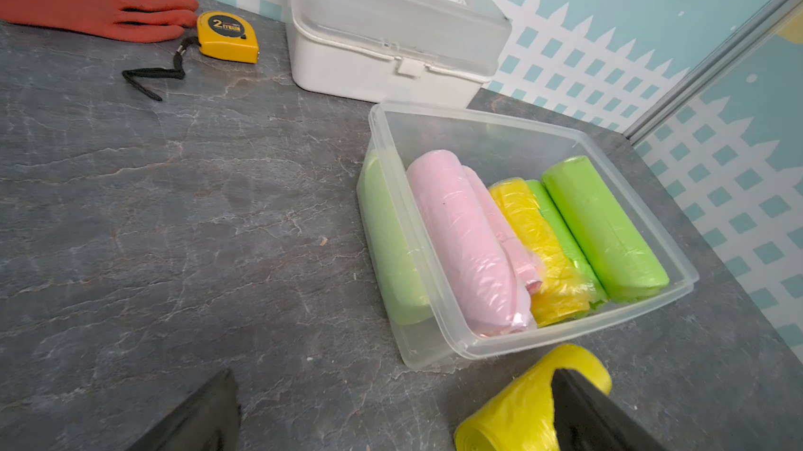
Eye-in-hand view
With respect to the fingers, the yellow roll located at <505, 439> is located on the right.
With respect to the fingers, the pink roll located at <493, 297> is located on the right.
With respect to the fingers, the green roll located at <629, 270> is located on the right.
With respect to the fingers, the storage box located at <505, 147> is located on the right.
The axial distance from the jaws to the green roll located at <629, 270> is 6.9 inches.
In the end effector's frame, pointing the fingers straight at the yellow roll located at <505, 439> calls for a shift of 2.7 inches to the right and 4.5 inches down.
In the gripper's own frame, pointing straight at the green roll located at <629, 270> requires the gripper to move down.
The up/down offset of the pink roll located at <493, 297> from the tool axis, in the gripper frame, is 1.8 inches down.
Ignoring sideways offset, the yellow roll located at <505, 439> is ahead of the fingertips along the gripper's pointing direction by 2.0 inches.
